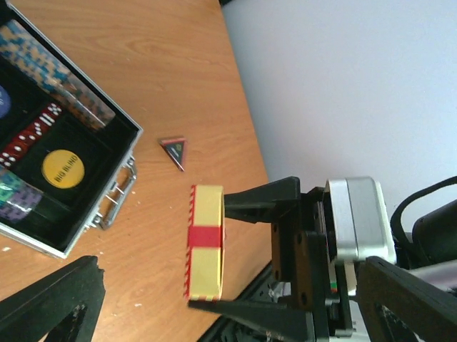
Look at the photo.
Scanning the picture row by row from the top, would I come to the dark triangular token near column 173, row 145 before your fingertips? Yes.
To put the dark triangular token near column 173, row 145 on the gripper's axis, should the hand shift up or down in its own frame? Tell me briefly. It's down.
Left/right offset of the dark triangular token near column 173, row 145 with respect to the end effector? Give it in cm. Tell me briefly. About 10.0 cm to the left.
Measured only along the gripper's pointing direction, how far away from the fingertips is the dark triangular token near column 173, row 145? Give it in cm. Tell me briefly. Still 40.2 cm.
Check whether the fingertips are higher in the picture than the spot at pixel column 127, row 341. Yes.
